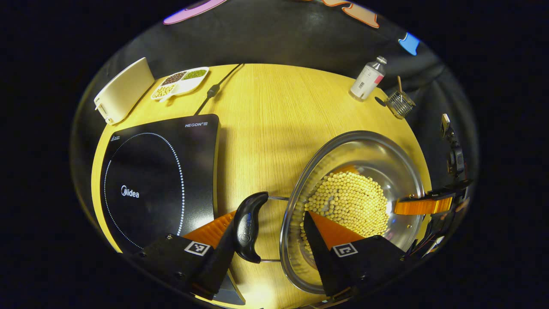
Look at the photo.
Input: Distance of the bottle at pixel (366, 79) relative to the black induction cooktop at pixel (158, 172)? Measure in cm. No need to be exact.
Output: Around 49cm.
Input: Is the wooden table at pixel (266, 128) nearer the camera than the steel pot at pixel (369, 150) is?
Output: Nope.
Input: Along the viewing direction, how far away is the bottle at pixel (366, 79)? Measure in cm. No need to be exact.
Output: Around 25cm.
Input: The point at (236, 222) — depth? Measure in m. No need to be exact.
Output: Around 0.10m.
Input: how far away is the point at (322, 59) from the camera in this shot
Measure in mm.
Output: Around 335mm.
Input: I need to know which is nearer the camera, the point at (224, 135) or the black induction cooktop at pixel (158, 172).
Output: The black induction cooktop at pixel (158, 172).
